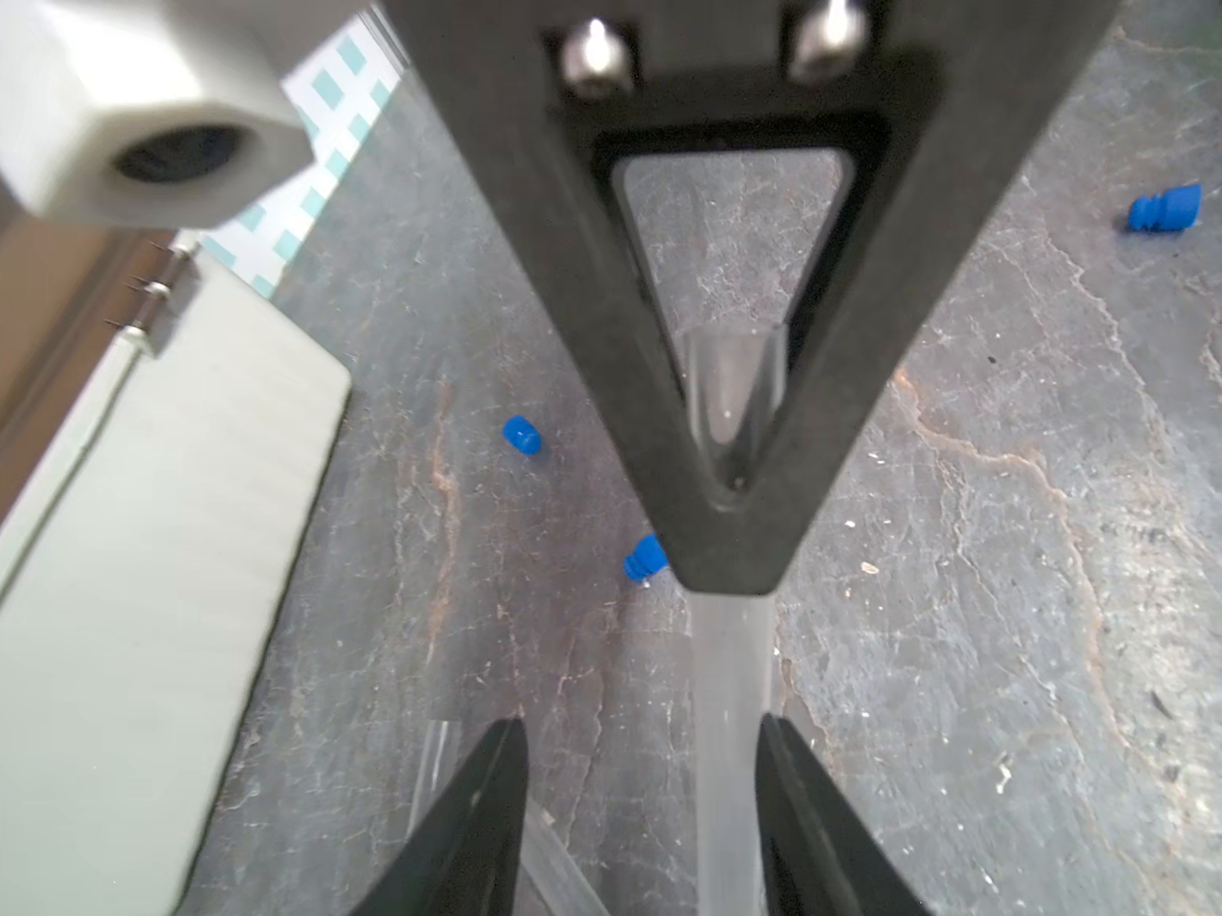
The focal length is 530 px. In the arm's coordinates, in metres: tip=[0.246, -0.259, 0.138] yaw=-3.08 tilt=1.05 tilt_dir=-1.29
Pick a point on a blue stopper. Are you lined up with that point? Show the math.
Blue stopper: pixel (1162, 212)
Going straight down, the gripper lands at: (757, 771)
Error right in the image ~ 0.204 m
Error up in the image ~ 0.197 m
Image right, in the arm's axes = (cos(yaw), sin(yaw)) = (cos(-3.08), sin(-3.08)) = (-0.998, -0.062)
Image up, in the arm's axes = (-sin(yaw), cos(yaw)) = (0.062, -0.998)
Move = error right * image right + error up * image up = 0.204 * (-0.998, -0.062) + 0.197 * (0.062, -0.998) = (-0.191, -0.209) m
Goal = tip + move = (0.246, -0.259) + (-0.191, -0.209) = (0.055, -0.468) m
Distance to move = sqrt((-0.191)**2 + (-0.209)**2) = 0.283 m
Lined up (within 0.02 m)? 0.283 >= 0.02, so no
